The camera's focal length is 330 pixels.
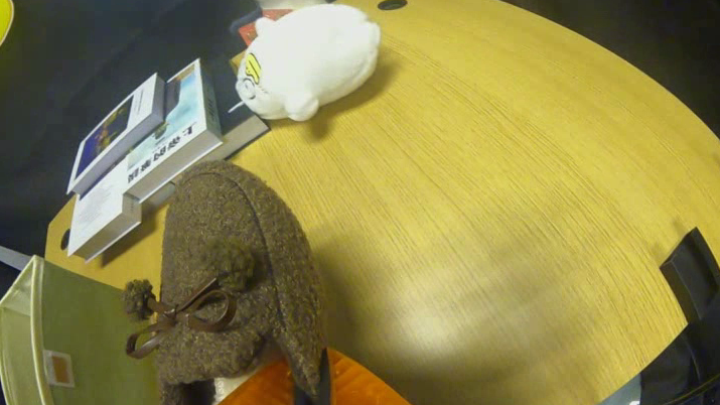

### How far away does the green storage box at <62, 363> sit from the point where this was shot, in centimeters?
16.7

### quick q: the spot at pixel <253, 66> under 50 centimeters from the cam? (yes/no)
Yes

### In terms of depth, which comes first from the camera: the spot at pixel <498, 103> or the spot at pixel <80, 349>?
spot at pixel <80, 349>

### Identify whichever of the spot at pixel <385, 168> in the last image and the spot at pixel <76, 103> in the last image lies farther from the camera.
spot at pixel <76, 103> in the last image

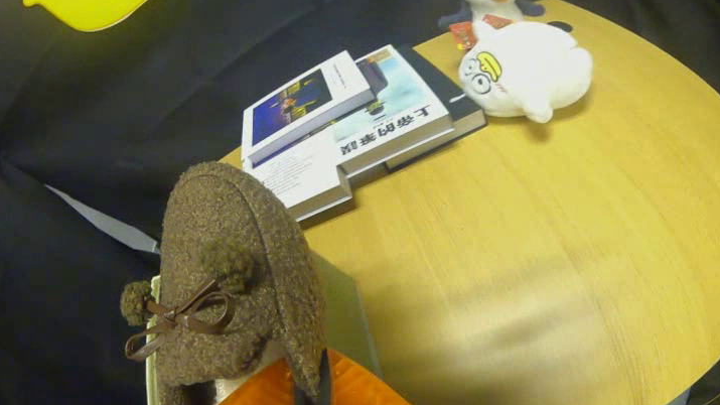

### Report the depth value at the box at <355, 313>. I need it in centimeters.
35.1

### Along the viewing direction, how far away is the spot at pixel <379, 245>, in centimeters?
42.7

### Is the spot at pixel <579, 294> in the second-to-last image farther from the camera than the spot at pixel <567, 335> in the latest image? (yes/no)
No

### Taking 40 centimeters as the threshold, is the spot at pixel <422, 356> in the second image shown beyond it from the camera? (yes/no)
No

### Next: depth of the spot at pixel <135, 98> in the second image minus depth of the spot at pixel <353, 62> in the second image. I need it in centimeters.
11.5

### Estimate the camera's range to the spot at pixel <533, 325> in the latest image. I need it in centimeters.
29.1

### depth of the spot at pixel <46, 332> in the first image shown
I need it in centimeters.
17.1

